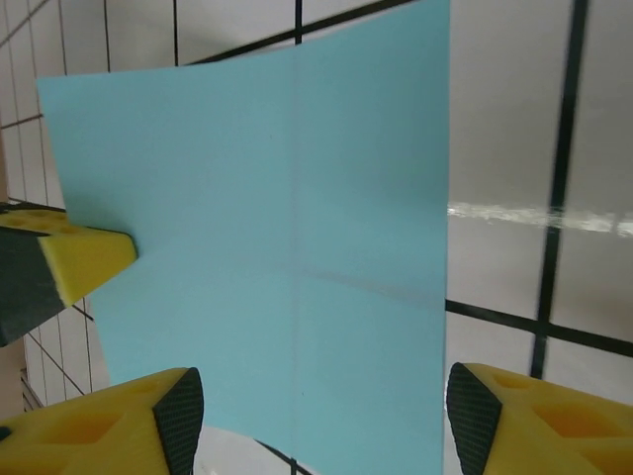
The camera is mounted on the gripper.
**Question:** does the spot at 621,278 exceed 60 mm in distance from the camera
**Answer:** yep

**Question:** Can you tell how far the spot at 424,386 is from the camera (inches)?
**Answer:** 5.5 in

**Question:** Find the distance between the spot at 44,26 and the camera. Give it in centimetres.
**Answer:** 37.9 cm

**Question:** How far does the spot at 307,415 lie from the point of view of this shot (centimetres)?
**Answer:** 18.2 cm

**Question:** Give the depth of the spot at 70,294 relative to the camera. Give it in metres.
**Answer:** 0.178 m

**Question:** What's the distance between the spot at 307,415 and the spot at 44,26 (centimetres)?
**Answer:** 43.9 cm

